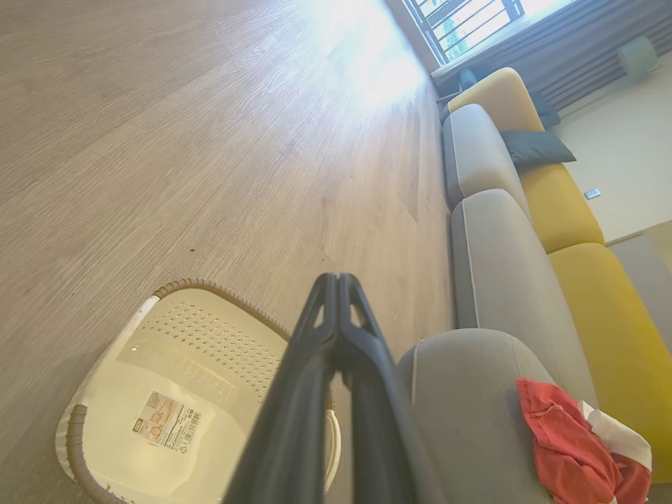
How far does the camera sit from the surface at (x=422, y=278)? Around 1.33 metres.
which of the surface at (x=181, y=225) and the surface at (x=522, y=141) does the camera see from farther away The surface at (x=522, y=141).
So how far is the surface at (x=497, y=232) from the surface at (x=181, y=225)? Around 1.40 metres.
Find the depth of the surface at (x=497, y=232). Around 1.56 metres.
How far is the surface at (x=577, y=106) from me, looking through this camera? Around 3.44 metres.
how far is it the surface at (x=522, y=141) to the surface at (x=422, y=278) Around 2.05 metres.
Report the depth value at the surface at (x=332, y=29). Around 1.64 metres.
